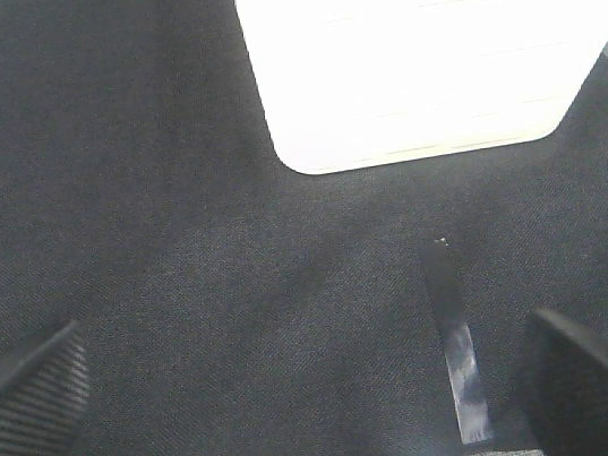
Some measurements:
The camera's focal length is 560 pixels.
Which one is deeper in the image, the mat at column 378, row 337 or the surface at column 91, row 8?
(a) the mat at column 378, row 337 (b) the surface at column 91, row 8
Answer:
b
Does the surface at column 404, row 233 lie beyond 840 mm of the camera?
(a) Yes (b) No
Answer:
b
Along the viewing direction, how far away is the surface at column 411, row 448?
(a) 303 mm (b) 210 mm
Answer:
a
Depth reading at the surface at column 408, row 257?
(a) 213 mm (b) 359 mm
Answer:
b
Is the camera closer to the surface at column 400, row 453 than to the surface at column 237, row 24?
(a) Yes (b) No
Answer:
a
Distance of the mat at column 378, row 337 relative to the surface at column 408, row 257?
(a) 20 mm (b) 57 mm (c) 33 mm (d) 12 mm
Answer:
b
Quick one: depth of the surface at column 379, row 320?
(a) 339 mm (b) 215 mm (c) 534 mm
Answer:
a
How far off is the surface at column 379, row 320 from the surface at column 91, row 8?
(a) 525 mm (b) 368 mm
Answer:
b
